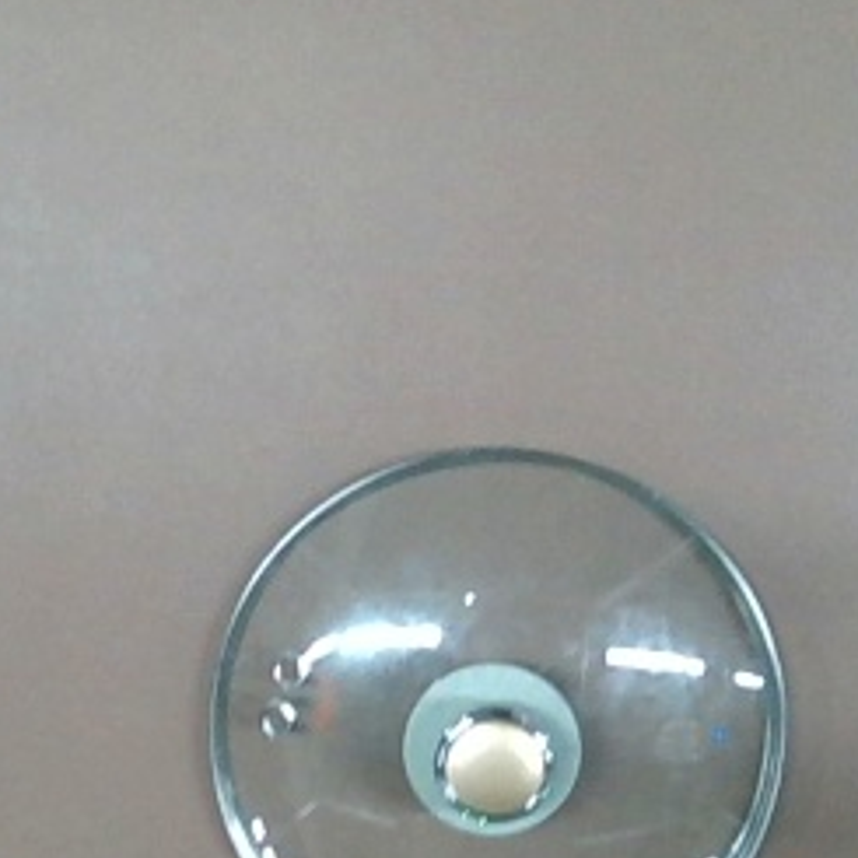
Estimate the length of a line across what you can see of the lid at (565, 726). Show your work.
Actual size ≈ 24.1 cm
Edge pixels: (211, 726), (782, 726)
Size in pixels = 782 − 211 = 571 px
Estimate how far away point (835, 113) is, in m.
0.539
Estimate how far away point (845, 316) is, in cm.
54.7
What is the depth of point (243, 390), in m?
0.571
